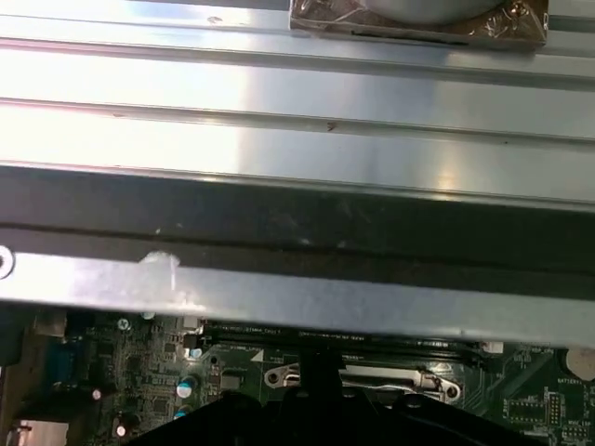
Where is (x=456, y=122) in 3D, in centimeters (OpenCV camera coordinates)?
(10.1, -6.7, 23.1)

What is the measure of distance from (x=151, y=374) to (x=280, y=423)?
4.95 inches

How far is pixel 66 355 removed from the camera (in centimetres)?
19.2

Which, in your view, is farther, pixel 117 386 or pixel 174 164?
pixel 174 164

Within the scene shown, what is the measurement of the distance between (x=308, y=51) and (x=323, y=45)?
0.035ft

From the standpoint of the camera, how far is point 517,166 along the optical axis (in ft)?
0.757

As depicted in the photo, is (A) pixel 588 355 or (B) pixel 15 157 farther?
(B) pixel 15 157

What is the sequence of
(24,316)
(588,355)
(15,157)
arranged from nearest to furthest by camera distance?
(24,316) → (588,355) → (15,157)

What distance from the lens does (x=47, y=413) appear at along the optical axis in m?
0.173

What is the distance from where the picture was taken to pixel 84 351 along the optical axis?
19.8 cm

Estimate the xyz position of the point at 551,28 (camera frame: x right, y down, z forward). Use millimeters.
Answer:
(168, -132, 239)

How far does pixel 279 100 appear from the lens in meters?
0.232

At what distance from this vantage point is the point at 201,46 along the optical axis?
0.235 metres

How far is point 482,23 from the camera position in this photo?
0.749 ft

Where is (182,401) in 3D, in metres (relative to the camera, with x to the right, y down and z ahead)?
(-0.060, 0.093, 0.195)

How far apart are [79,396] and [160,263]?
0.392 ft

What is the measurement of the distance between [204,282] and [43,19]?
0.767ft

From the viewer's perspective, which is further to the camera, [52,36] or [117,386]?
[52,36]

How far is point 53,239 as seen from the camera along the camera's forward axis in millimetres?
128

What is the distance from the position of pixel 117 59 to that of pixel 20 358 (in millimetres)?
179

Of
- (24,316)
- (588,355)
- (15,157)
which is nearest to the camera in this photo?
(24,316)

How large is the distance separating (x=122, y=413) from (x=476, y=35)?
304mm

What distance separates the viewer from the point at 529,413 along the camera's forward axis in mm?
195
